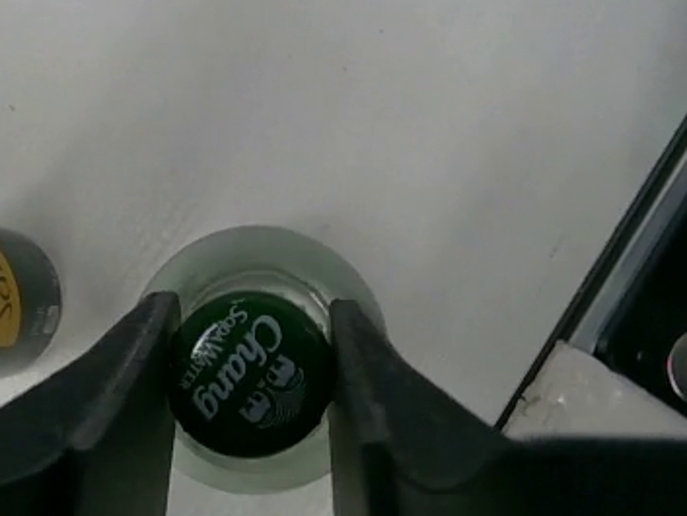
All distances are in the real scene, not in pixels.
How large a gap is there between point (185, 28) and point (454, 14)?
0.106 m

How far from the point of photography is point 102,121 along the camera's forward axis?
28.3 centimetres

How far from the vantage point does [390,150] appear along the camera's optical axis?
294 millimetres

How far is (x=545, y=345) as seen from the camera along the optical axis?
0.297 metres

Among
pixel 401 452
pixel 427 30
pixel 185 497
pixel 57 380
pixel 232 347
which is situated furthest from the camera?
pixel 427 30

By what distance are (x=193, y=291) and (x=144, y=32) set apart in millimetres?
168

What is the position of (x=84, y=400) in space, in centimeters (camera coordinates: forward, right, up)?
(9.2, -3.2, -1.7)

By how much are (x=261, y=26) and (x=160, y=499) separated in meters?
0.209

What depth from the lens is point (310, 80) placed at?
0.961ft

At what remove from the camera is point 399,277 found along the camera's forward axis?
0.951 feet

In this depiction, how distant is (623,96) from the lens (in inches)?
12.03

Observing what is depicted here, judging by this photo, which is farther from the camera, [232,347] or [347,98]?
[347,98]

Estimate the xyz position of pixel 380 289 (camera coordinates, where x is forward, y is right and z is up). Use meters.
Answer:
(0.289, 0.013, -0.011)

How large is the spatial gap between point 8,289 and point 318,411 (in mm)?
131

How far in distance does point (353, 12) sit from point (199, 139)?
79 millimetres

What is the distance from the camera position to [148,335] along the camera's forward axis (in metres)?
0.119

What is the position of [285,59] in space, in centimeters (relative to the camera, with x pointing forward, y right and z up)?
(29.3, -2.3, 7.7)

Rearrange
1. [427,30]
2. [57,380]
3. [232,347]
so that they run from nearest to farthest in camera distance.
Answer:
[57,380] < [232,347] < [427,30]

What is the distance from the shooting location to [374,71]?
29.6cm

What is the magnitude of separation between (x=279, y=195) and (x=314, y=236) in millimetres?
20

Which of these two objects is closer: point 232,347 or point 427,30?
point 232,347

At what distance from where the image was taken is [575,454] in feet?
0.118

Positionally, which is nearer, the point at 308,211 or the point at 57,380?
the point at 57,380
